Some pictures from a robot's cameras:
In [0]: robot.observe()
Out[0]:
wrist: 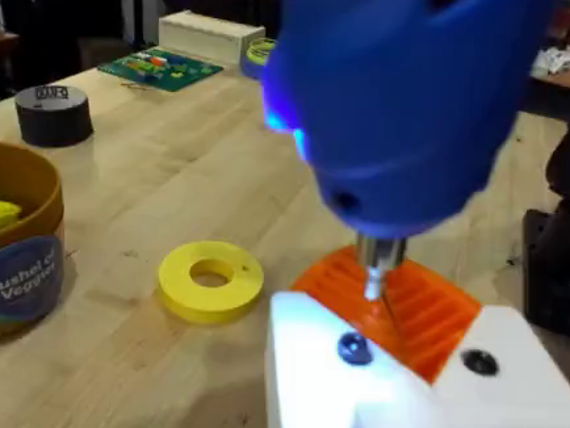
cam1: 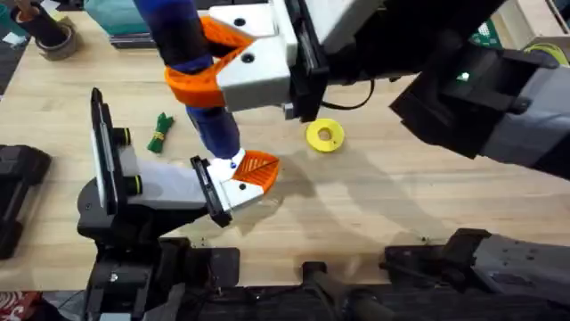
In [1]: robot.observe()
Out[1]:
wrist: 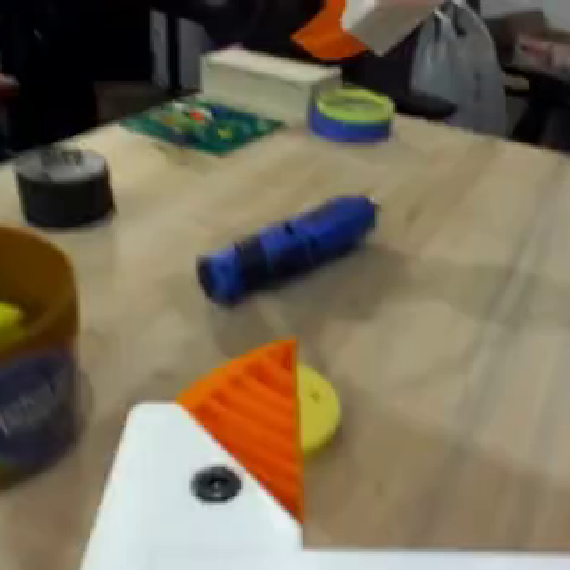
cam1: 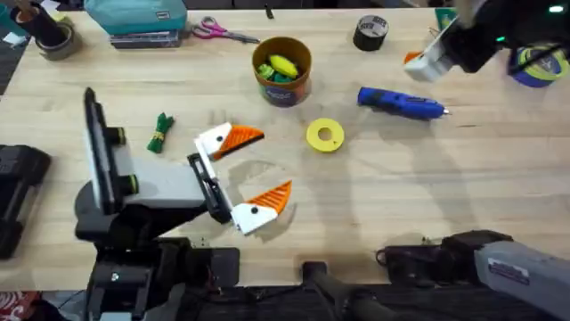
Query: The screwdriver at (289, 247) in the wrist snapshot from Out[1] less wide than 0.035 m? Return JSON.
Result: {"value": false}
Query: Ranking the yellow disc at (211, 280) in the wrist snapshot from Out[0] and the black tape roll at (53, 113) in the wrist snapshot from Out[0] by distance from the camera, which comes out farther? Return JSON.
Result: {"value": "black tape roll"}
